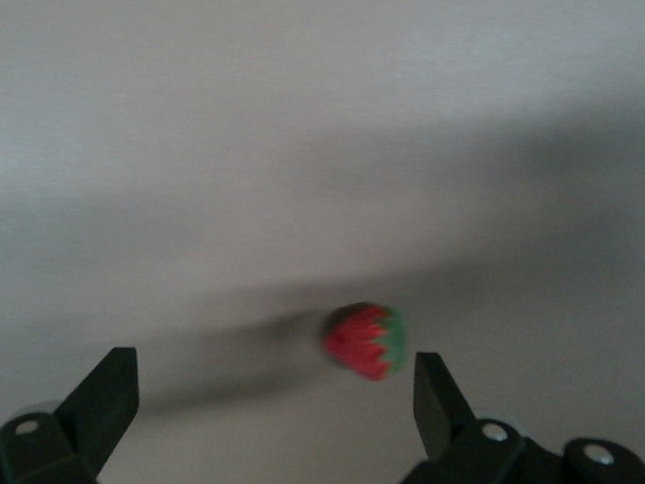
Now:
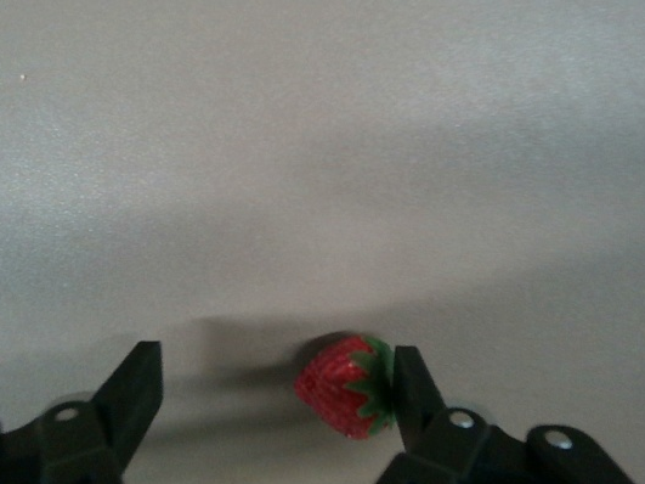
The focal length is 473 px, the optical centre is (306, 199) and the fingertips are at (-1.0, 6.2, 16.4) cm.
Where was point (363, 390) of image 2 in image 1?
[381, 342]
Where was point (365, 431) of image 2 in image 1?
[382, 373]
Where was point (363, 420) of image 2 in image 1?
[383, 363]
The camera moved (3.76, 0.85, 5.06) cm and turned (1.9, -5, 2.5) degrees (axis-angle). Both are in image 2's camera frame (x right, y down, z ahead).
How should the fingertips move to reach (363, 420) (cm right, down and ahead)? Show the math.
Match in image 1: (383, 363)
Lens distortion: small
With the camera's turn undone = (383, 363) rotated by (-1.9, 5, -2.5) degrees = (435, 380)
Shift in x = 435 - 363 = 72 px
Pixels from centre = 435 - 306 = 129 px
Depth = (focal length * move right - pixels from centre * move ahead) / shift = (473 * 3.76 - 129 * 5.06) / 72 = (1778.48 - 652.74) / 72 = 1125.74 / 72 = 15.6 cm
Right of the camera = (x - centre x) * depth / focal length = (363 - 306) * 15.6 / 473 = 1.9 cm
Down from the camera = (y - centre y) * depth / focal length = (420 - 199) * 15.6 / 473 = 7.3 cm
Offset = (right, down, depth) - fingertips = (1.9, 7.3, 15.6) - (-1.0, 6.2, 16.4) = (2.9, 1.1, -0.8) cm
Between the fingers? maybe
